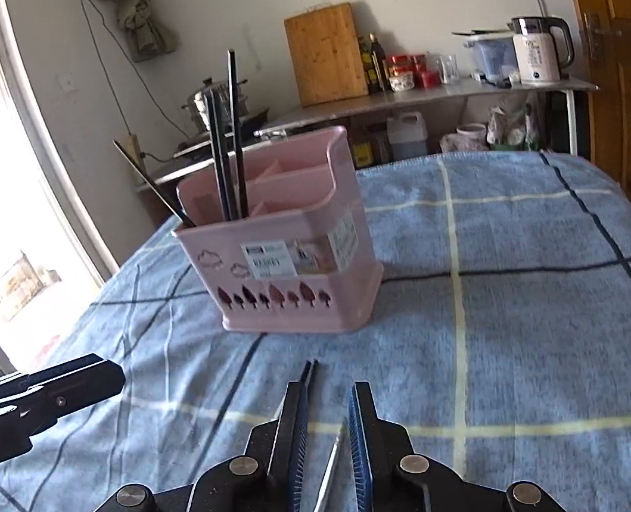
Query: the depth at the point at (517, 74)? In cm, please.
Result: Estimated at 100 cm.
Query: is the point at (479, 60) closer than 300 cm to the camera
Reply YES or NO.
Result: YES
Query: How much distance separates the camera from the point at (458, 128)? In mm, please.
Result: It's 1411 mm away.
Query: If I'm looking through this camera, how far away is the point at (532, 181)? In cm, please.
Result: Roughly 41 cm from the viewpoint.
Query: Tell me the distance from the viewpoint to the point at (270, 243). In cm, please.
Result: Its depth is about 26 cm.
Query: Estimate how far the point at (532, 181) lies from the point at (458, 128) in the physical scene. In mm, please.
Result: That's roughly 1137 mm.
